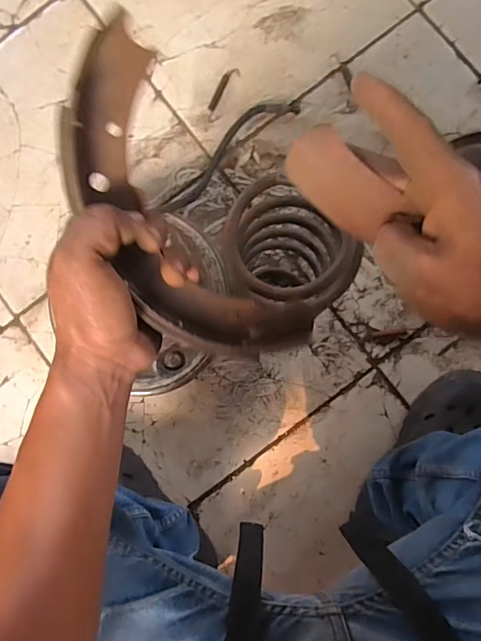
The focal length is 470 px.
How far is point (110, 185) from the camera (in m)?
0.276
